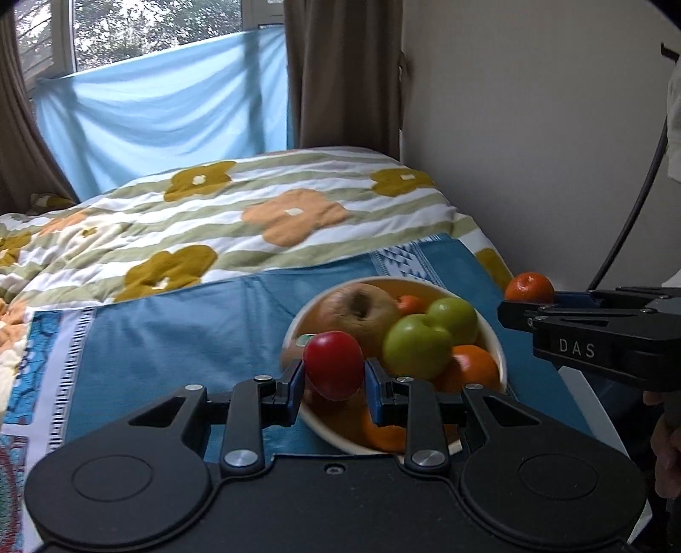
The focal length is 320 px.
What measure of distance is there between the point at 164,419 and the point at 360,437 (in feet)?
0.56

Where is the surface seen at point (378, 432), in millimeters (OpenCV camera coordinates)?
(31, 99, 211)

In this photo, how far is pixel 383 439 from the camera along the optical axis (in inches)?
8.24

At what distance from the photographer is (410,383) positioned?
105 mm

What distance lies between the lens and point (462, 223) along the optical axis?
794 mm

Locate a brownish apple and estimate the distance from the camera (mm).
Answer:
[360, 312], 265 mm

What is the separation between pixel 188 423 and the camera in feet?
0.24

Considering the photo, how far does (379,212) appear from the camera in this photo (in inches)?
34.49

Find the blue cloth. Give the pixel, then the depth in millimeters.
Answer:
[170, 340], 319 millimeters

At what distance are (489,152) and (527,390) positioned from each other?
0.90m

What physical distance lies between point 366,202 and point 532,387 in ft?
2.50

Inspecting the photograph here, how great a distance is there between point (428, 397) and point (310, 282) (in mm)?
303

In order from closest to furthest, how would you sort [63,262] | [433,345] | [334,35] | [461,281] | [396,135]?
1. [433,345]
2. [461,281]
3. [63,262]
4. [334,35]
5. [396,135]

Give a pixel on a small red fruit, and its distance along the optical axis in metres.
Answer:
(334, 371), 0.140 metres

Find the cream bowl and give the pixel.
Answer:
(496, 340)

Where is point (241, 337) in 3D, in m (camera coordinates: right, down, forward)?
(-0.099, 0.045, 0.325)

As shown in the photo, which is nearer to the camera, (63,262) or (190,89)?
(63,262)

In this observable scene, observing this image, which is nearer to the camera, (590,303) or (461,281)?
(590,303)

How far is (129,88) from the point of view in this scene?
1.01 m

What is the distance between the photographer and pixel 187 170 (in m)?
1.10

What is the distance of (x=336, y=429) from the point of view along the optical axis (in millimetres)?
227
